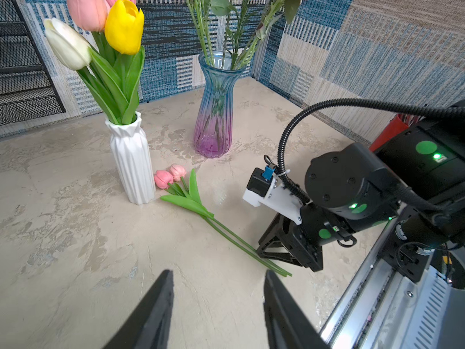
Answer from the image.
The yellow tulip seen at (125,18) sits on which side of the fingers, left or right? left
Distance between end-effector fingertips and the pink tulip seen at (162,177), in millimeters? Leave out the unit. 349
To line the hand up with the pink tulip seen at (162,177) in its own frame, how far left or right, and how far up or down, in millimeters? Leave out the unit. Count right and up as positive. [-124, -116]
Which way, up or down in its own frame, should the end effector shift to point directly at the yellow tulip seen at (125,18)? up
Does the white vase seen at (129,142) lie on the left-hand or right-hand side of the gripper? left
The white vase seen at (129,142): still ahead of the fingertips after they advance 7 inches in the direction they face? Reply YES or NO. YES
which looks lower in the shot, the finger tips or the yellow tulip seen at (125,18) the finger tips
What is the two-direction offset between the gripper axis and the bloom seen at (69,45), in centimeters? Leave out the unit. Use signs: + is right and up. [-14, 10]
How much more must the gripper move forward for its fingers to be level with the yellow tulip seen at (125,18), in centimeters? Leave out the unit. 15
